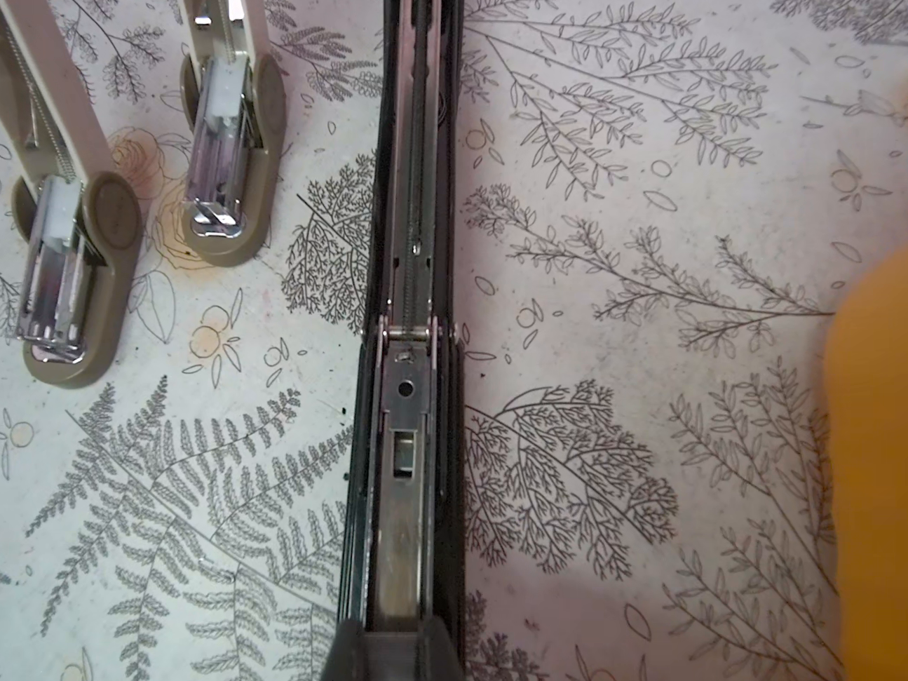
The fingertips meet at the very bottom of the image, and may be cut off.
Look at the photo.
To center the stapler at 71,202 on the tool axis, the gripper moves 10.0 centimetres left and 6.7 centimetres up.
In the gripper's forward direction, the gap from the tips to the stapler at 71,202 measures 9.7 centimetres.
